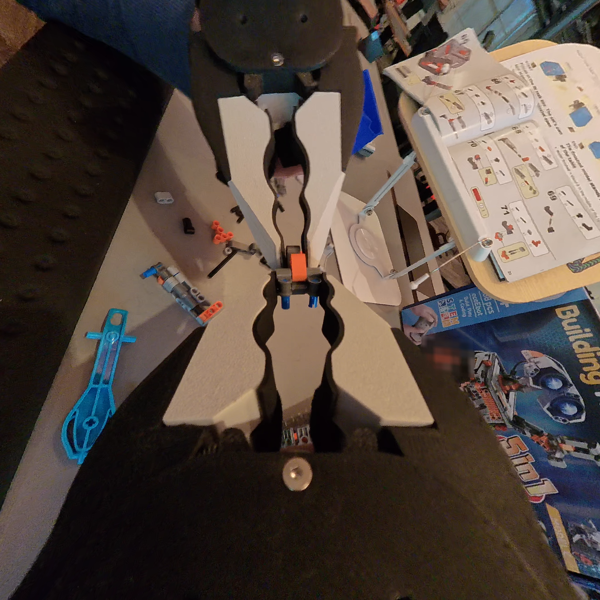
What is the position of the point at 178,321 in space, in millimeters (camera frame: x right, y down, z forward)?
(-107, 19, 221)

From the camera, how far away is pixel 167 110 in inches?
11.48

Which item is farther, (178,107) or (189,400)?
(178,107)

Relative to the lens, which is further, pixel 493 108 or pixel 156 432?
pixel 493 108

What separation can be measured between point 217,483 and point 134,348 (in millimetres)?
184

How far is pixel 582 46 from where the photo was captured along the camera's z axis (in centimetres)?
34.9

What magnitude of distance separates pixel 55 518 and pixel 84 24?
1.229 feet

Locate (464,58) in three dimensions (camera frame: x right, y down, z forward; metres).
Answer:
(0.232, -0.341, 0.355)

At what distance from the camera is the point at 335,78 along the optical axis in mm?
135

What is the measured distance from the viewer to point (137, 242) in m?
0.222

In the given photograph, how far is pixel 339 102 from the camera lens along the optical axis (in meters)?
0.137

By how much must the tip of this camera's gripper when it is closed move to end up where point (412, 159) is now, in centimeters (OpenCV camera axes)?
(16.4, -19.0, 21.5)

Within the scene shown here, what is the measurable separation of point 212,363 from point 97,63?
0.328 meters

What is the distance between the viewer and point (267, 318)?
102mm

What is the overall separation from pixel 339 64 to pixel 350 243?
1.027 feet

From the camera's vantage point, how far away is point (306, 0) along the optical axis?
12.6cm

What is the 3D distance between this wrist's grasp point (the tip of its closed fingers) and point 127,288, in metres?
0.151

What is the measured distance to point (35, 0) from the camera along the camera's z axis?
209mm

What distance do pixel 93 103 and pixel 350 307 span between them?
289 mm

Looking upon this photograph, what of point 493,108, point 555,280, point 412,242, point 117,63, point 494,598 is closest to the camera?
point 494,598

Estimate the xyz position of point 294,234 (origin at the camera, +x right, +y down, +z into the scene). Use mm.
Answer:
(-8, -93, 358)

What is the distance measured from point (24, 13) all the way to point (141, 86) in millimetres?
537

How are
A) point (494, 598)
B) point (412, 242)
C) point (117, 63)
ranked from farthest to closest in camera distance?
1. point (412, 242)
2. point (117, 63)
3. point (494, 598)

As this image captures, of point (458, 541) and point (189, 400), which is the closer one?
point (458, 541)

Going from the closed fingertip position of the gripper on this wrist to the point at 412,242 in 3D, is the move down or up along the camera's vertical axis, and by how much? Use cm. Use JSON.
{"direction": "up", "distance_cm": 13.0}

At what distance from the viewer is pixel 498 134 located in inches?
12.49

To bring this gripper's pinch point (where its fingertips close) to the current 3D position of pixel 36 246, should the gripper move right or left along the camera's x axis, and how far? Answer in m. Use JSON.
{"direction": "left", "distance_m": 0.170}
